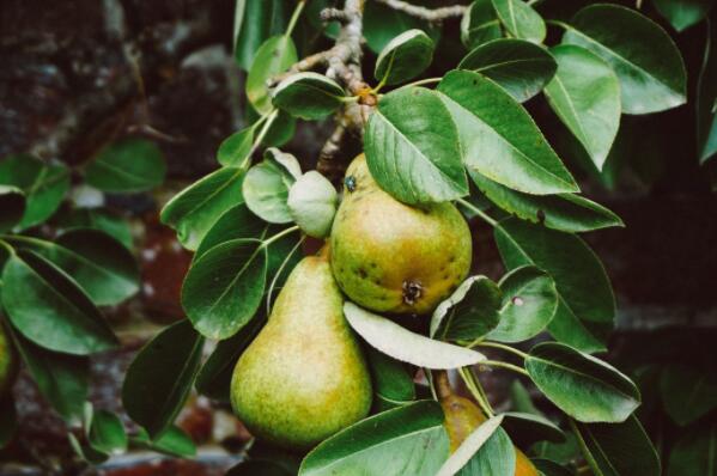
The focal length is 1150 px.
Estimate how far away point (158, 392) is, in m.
0.613
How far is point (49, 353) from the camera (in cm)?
71.5
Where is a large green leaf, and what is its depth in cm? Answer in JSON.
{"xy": [548, 207], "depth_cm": 57.1}
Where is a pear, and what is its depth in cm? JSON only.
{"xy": [303, 366], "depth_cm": 53.1}
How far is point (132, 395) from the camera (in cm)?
60.8
